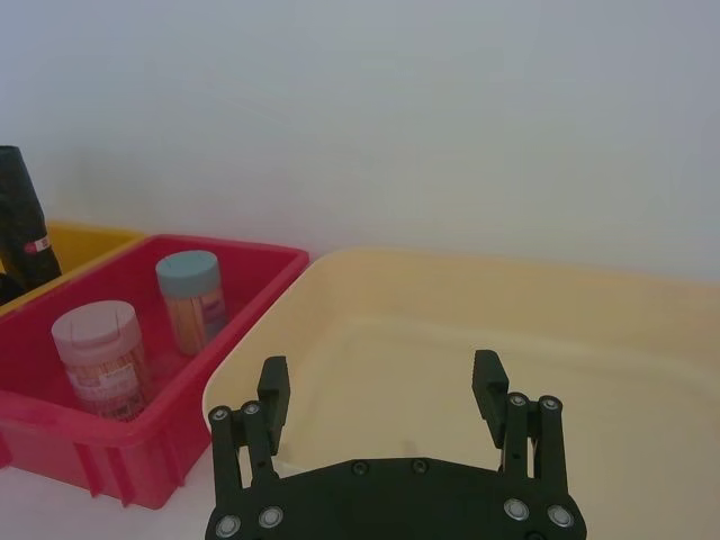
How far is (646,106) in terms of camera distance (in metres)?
0.312

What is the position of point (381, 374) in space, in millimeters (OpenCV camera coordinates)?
(16, 83, 354)

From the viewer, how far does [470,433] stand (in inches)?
11.71

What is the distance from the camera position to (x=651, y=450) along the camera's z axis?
0.924 ft

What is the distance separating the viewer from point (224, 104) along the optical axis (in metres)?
0.404

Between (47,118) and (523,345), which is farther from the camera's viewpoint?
(47,118)

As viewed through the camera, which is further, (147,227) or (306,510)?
(147,227)

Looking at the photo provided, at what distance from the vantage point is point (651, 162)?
1.061 feet

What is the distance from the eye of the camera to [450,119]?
355 millimetres

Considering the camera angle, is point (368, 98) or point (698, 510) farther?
point (368, 98)

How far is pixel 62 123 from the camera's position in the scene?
453 millimetres

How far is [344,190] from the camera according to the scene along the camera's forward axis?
41.0cm

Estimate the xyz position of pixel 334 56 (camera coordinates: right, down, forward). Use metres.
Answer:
(-0.023, -0.175, 0.361)

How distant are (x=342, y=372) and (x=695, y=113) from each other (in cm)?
31.7

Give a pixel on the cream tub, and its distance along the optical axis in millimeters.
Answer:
(473,326), 392 millimeters

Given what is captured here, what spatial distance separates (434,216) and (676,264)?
195 mm

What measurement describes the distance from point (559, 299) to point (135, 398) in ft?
1.089

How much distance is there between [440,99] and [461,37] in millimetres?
46
